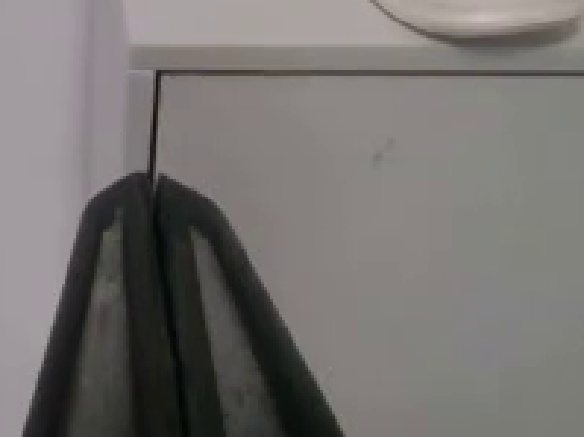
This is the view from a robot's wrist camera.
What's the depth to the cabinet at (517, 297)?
0.395 m.
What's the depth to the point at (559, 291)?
0.398 m.
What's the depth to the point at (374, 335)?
0.388 m.
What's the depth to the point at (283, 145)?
0.320 m.
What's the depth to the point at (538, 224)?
0.373 m.
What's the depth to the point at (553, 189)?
0.364 m.
